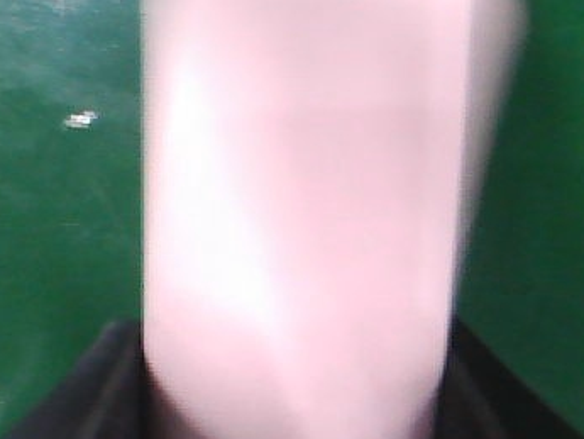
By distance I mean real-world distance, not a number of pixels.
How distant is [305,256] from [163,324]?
2.2cm

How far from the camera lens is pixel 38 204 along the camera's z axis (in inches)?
6.21

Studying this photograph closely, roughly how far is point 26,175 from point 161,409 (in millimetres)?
67

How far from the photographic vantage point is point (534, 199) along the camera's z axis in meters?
0.156

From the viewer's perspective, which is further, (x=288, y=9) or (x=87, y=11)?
(x=87, y=11)

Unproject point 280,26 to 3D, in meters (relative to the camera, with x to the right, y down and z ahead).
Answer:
(-0.001, -0.024, 0.101)

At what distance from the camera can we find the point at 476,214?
15.8cm

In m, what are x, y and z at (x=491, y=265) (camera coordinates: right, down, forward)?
(0.038, 0.009, 0.161)

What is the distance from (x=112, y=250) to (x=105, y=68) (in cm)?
3.5

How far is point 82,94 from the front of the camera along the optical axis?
0.151m

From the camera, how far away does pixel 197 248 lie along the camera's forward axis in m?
0.108

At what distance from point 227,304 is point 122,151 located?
0.186 ft

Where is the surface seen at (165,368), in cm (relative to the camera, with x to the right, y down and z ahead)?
(-1.7, 2.0, 11.2)

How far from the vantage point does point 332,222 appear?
0.106 m

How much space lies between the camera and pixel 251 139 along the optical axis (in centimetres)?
10.4

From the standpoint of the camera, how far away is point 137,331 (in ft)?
0.366

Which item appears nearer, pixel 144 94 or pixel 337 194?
pixel 337 194

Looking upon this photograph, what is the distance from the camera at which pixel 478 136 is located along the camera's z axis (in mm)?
153

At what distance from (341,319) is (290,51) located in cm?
3.5

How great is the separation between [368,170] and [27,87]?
0.247 ft

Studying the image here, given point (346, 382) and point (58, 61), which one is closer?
point (346, 382)
